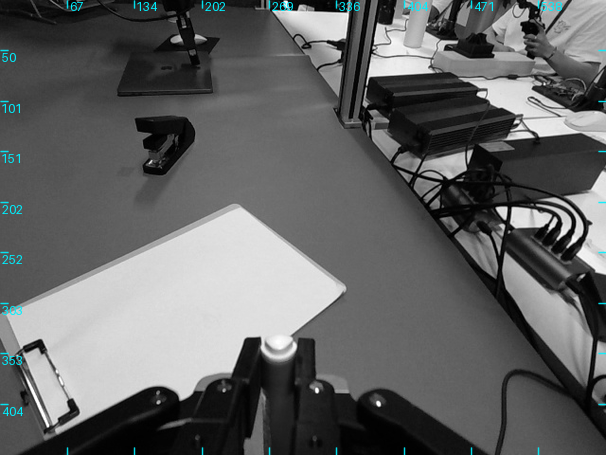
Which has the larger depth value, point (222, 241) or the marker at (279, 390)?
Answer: point (222, 241)
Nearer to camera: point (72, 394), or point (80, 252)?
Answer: point (72, 394)
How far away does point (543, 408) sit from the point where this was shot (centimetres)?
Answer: 34 centimetres
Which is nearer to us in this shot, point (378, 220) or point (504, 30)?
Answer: point (378, 220)
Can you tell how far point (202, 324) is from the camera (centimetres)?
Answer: 38 centimetres
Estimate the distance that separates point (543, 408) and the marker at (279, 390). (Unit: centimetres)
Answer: 32 centimetres
